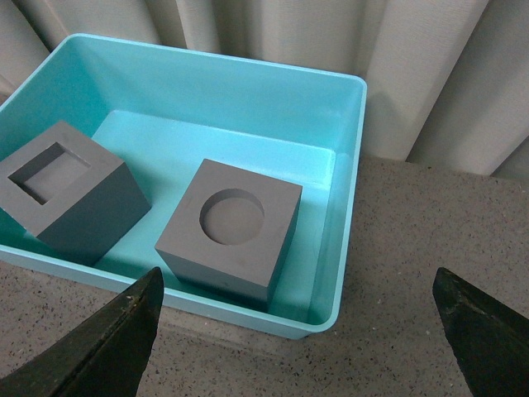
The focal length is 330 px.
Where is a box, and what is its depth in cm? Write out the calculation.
Position in the image: (74, 194)
Edge pixels: (33, 234), (105, 149)
Size in the image = sqrt((105 - 33)**2 + (234 - 149)**2) = 111 px
Real size ~ 9.1 cm
Distance = focal length * real size / size in the image = 330 * 9.1 / 111 = 27.1 cm
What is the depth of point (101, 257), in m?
0.32
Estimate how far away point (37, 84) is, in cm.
32.2
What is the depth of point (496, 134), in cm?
33.7
